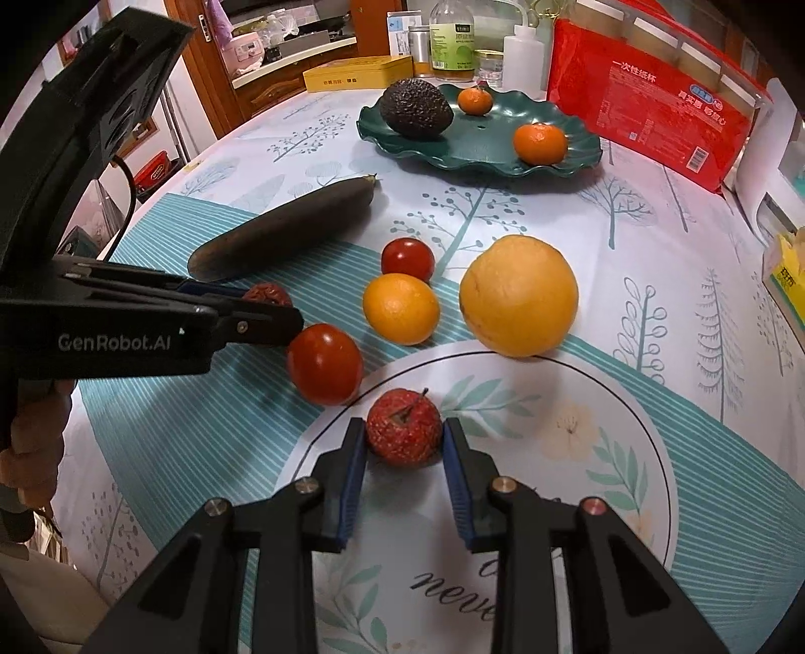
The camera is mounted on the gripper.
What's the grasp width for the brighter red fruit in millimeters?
28 millimeters

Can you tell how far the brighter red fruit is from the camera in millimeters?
106 millimeters

